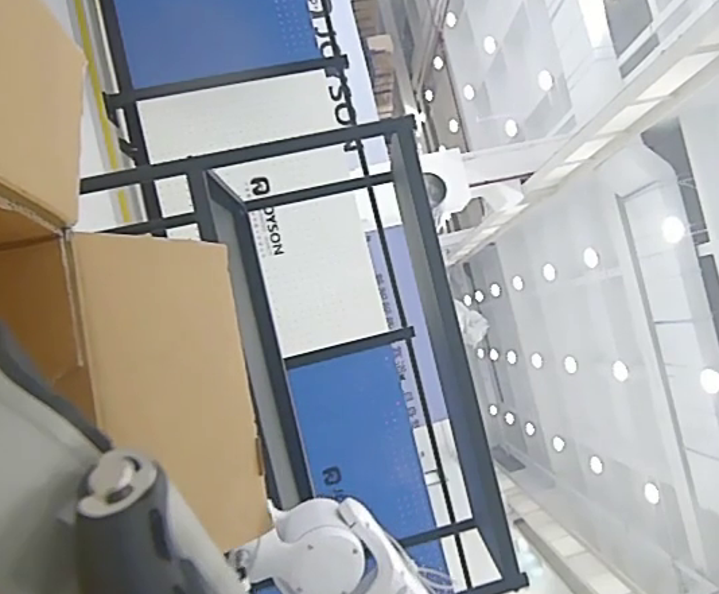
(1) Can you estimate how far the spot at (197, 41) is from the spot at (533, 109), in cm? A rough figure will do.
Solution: ~355 centimetres.
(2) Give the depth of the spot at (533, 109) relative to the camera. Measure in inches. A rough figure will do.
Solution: ~233 inches.
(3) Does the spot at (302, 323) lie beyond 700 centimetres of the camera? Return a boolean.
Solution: False
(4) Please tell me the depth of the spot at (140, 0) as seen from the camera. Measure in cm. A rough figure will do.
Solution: ~339 centimetres.
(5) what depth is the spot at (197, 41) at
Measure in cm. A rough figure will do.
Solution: ~337 centimetres.
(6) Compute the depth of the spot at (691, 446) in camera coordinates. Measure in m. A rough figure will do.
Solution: ~5.24 metres.
